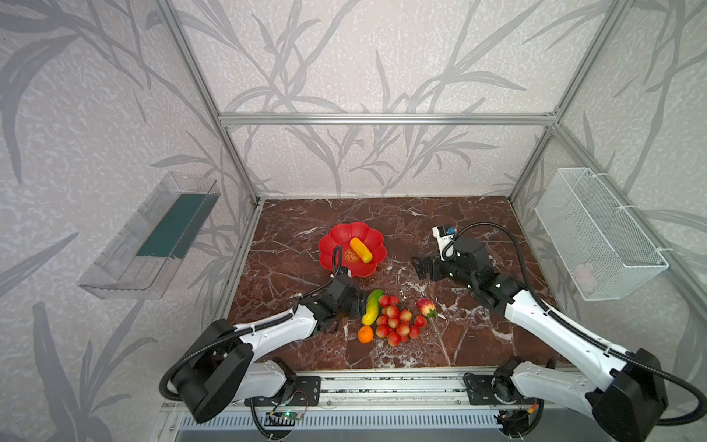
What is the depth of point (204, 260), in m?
0.93
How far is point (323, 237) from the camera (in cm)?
104.1
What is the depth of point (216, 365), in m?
0.46
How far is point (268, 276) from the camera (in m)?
0.99
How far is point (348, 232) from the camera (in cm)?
108.9
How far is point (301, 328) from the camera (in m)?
0.57
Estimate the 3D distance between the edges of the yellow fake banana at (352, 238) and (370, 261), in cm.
11.9
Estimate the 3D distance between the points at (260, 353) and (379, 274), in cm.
55.5
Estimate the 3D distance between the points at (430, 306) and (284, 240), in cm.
61.5
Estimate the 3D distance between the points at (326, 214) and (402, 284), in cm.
45.1
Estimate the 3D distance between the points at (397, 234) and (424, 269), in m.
0.41
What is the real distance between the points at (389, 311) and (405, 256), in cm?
28.4
